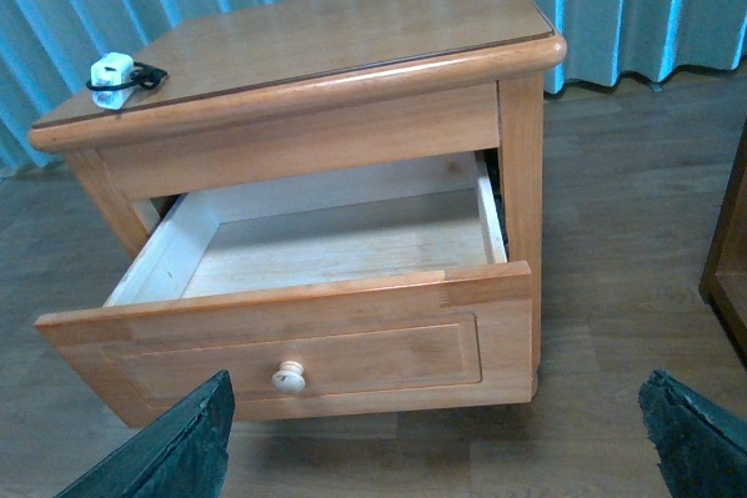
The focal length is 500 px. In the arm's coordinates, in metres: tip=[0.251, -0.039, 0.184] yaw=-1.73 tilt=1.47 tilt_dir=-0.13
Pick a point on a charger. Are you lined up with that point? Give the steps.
Charger: pixel (115, 74)
Spot straight below the gripper: below the image
Gap right in the image ≈ -0.245 m
Gap up in the image ≈ 0.368 m
Image right, in the arm's axes = (cos(yaw), sin(yaw)) = (cos(-1.73), sin(-1.73)) = (-0.159, -0.987)
Image up, in the arm's axes = (-sin(yaw), cos(yaw)) = (0.987, -0.159)
Move = gap right × image right + gap up × image up = -0.245 × (-0.159, -0.987) + 0.368 × (0.987, -0.159) = (0.402, 0.183) m
Target = tip + move = (0.251, -0.039) + (0.402, 0.183) = (0.653, 0.144) m
Length of the move = √(0.402² + 0.183²) = 0.442 m
Lined up (within 0.02 m)? 0.442 ≥ 0.02, so no
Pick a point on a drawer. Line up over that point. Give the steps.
Drawer: pixel (300, 341)
Spot straight below the gripper: below the image
Gap right in the image ≈ -0.111 m
Gap up in the image ≈ 0.201 m
Image right, in the arm's axes = (cos(yaw), sin(yaw)) = (cos(-1.73), sin(-1.73)) = (-0.159, -0.987)
Image up, in the arm's axes = (-sin(yaw), cos(yaw)) = (0.987, -0.159)
Move = gap right × image right + gap up × image up = -0.111 × (-0.159, -0.987) + 0.201 × (0.987, -0.159) = (0.216, 0.078) m
Target = tip + move = (0.251, -0.039) + (0.216, 0.078) = (0.467, 0.039) m
Length of the move = √(0.216² + 0.078²) = 0.230 m
Lined up before the move (within 0.02 m)? 0.230 ≥ 0.02, so no
